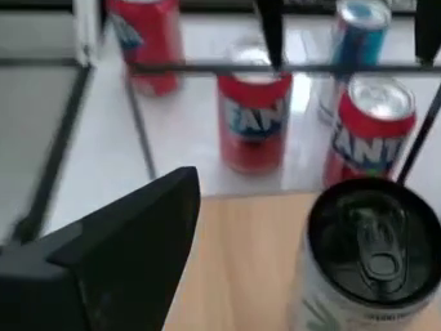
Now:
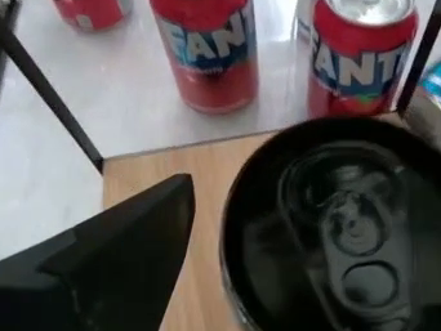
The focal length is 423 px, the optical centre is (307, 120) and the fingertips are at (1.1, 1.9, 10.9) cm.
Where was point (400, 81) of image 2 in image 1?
[399, 163]
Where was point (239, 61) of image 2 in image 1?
[274, 134]
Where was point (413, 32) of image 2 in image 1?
[411, 128]
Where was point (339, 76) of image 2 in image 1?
[354, 153]
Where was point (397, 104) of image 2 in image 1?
[396, 181]
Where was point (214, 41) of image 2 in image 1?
[261, 118]
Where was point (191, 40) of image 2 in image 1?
[244, 115]
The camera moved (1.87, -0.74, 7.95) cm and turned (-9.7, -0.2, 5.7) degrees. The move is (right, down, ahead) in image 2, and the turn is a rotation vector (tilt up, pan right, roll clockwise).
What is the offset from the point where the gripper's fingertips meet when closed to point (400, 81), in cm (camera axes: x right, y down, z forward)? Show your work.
In image 1: (399, 163)
Lens distortion: small
Without the rotation = (399, 163) rotated by (9.7, 0.2, -5.7) degrees = (401, 82)
Disparity in x = 401 - 400 = 1 px, too small to triangulate
Depth by eye ≈ 28.6 cm
Right of the camera = (x - centre x) * depth / focal length = (400 - 307) * 28.6 / 423 = 6.3 cm
Down from the camera = (y - centre y) * depth / focal length = (81 - 120) * 28.6 / 423 = -2.6 cm
Offset = (right, down, depth) - fingertips = (6.3, -2.6, 28.6) - (1.1, 1.9, 10.9) = (5.2, -4.5, 17.7) cm
Between the fingers? no
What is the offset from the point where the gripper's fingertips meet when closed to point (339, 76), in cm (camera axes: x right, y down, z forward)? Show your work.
In image 1: (354, 153)
Lens distortion: small
Without the rotation = (354, 153) rotated by (9.7, 0.2, -5.7) degrees = (355, 76)
Disparity in x = 355 - 339 = 16 px
Pixels from centre = 355 - 307 = 48 px
Depth = (focal length * move right - pixels from centre * move ahead) / disparity = (423 * 1.87 - 48 * 7.95) / 16 = (791.01 - 381.6) / 16 = 409.41 / 16 = 25.6 cm
Right of the camera = (x - centre x) * depth / focal length = (339 - 307) * 25.6 / 423 = 1.9 cm
Down from the camera = (y - centre y) * depth / focal length = (76 - 120) * 25.6 / 423 = -2.7 cm
Offset = (right, down, depth) - fingertips = (1.9, -2.7, 25.6) - (1.1, 1.9, 10.9) = (0.8, -4.6, 14.7) cm
Between the fingers? no
